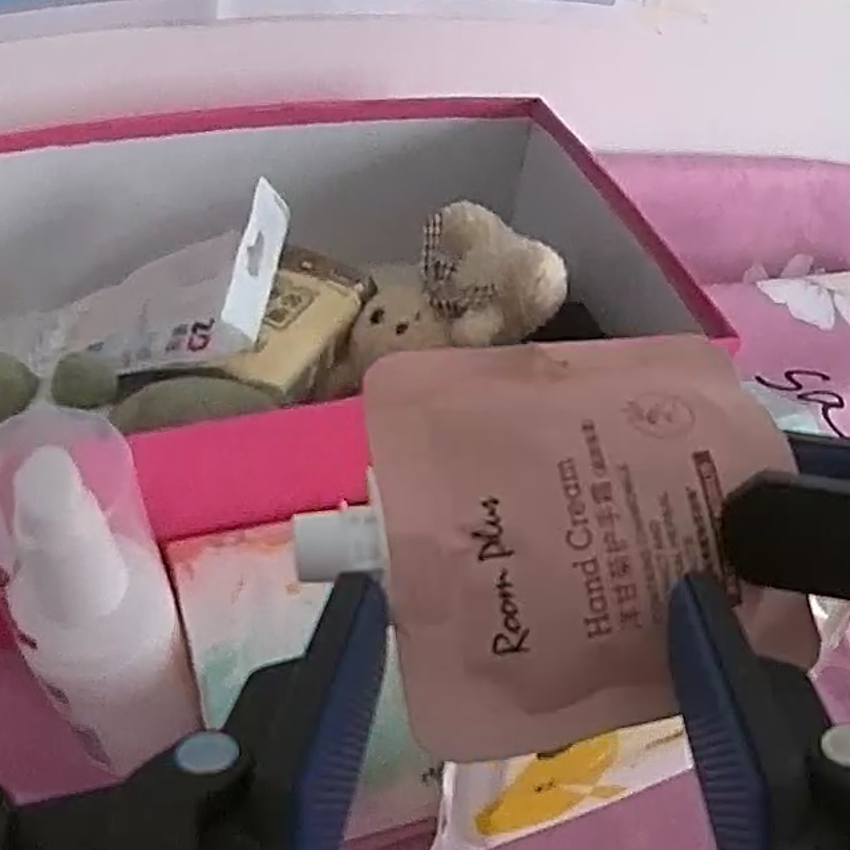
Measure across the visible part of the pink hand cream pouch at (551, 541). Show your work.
Actual size ≈ 5.3 cm
Endpoints: (386, 565), (718, 518)
Size in the image = √((718 - 386)² + (565 - 518)²) = 335 px
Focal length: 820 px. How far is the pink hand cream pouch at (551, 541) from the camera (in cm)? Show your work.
Distance from the camera = focal length · actual size / size in the image = 820 · 5.3 / 335 = 13.0 cm
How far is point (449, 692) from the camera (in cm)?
12.1
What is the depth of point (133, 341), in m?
0.265
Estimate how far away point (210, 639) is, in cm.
19.0
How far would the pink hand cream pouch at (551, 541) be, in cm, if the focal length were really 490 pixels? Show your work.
Distance from the camera = focal length · actual size / size in the image = 490 · 5.3 / 335 = 7.8 cm
